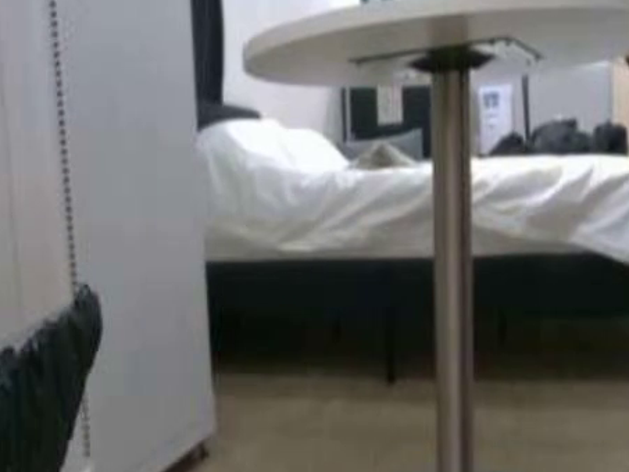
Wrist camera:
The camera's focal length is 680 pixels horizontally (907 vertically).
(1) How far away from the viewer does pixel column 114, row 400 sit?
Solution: About 144cm
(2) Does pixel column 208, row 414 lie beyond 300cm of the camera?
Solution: No
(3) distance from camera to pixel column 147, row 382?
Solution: About 154cm
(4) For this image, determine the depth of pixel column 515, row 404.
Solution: About 205cm
